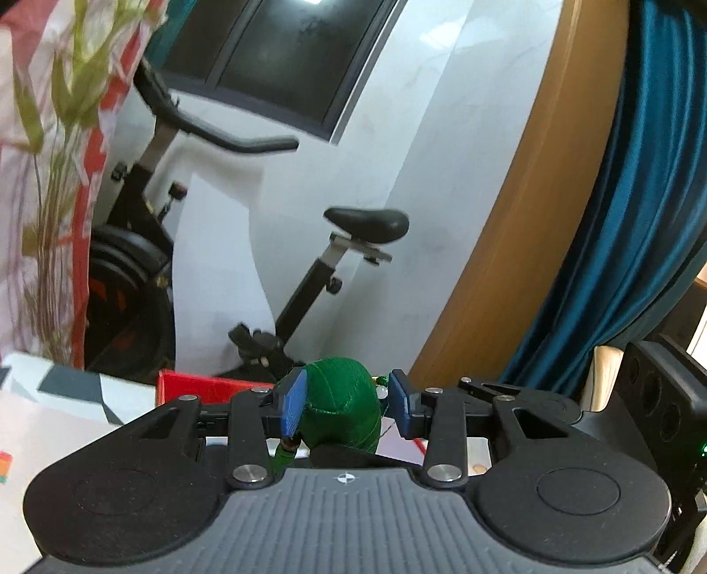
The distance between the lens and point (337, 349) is 1.32 m.
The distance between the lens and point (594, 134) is 0.67 m.
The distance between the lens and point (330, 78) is 1.09 m.
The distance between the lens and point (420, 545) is 0.04 m.
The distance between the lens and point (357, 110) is 1.04 m.
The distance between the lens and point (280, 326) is 0.99 m.
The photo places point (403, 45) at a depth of 0.96 m.
